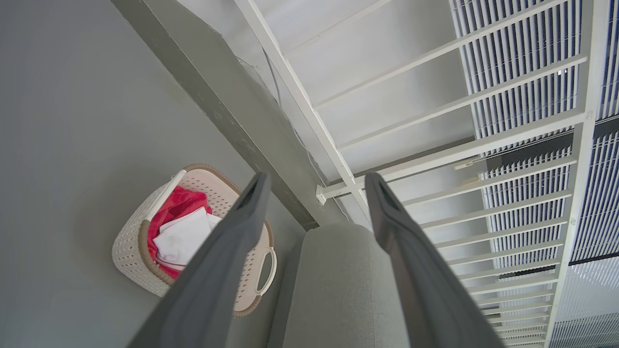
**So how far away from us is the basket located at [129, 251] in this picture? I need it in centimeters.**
35.3 centimeters

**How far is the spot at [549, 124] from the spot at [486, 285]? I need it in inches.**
41.8 inches

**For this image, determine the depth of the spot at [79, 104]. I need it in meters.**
0.427 meters

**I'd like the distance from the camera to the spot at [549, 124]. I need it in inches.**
29.6 inches

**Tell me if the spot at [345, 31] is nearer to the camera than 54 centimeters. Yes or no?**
no

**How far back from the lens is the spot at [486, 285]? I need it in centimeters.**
134.2 centimeters

